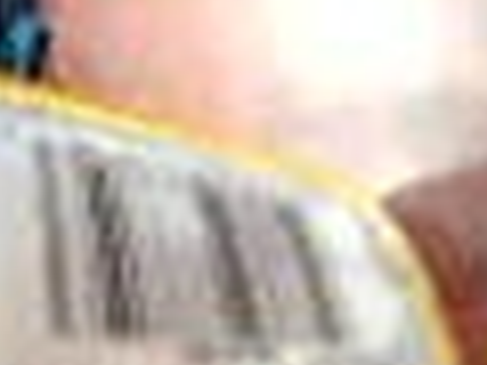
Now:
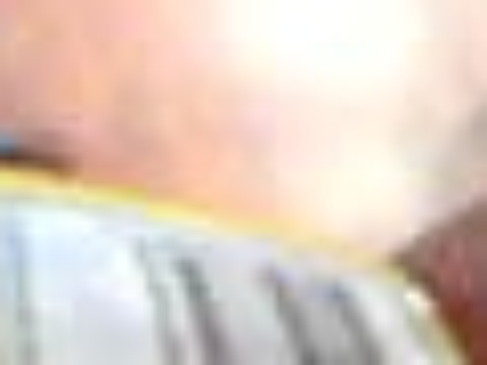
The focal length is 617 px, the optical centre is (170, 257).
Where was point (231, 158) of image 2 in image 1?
out of view
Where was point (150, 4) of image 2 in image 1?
out of view
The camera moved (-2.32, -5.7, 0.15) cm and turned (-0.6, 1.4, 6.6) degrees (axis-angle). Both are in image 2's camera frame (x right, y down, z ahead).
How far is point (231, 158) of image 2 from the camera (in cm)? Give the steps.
Same point in image 1: out of view, so can't triangulate
Depth ~ 13.5 cm
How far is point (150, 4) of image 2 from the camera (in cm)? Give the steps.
Same point in image 1: out of view, so can't triangulate
Depth ~ 15.2 cm
